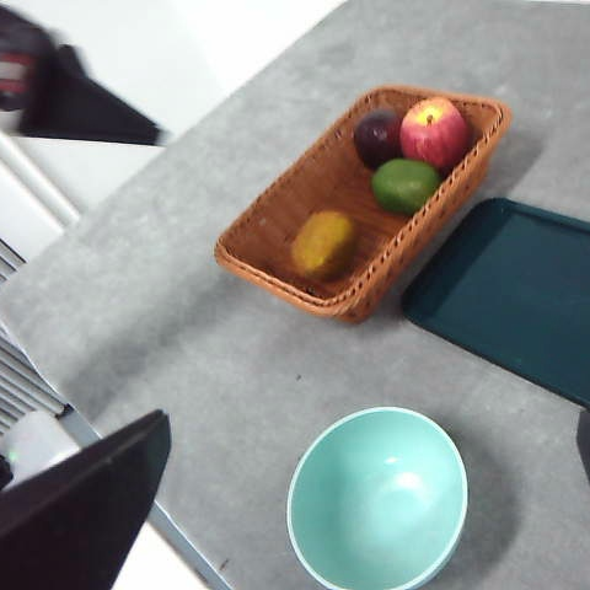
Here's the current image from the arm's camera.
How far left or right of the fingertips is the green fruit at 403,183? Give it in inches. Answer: 1.1in right
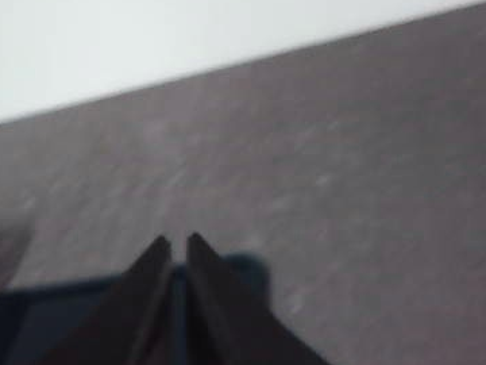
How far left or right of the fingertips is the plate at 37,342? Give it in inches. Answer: 4.4in left
